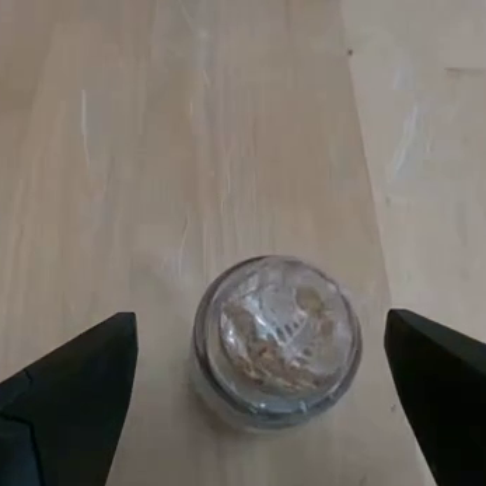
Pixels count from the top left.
For the gripper to line up with the tan-lidded jar, what vertical move in the gripper frame is needed, in meters?
=> Go 0.006 m up.
what's the side-to-side gap from the fingers to the tan-lidded jar
(Unit: meters)
=> Roughly 0.002 m to the right for the tan-lidded jar.
